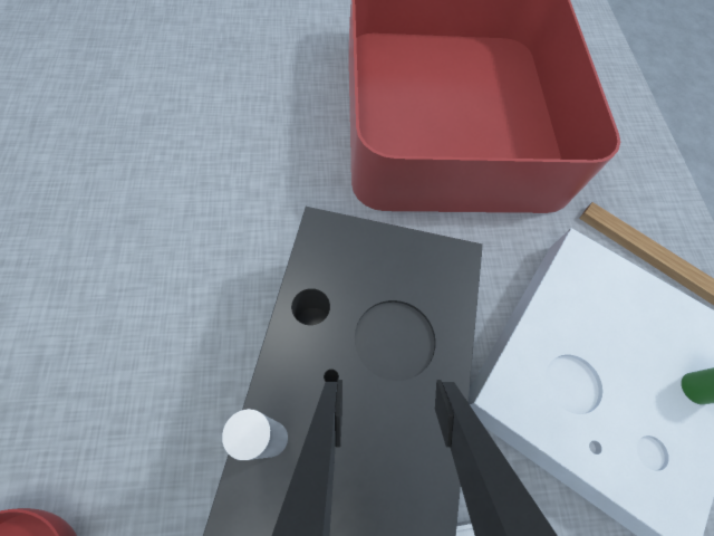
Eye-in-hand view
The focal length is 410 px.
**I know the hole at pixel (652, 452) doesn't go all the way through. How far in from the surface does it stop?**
About 4 millimetres.

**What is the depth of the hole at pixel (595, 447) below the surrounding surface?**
About 6 millimetres.

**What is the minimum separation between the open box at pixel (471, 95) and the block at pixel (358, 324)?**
About 56 millimetres.

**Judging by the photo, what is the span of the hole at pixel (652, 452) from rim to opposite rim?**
About 19 millimetres.

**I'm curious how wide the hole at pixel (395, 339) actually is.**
About 43 millimetres.

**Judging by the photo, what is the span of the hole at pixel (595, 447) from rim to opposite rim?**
About 8 millimetres.

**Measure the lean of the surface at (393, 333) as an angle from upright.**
About 90°.

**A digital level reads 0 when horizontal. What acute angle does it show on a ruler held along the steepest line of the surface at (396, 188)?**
About 90°.

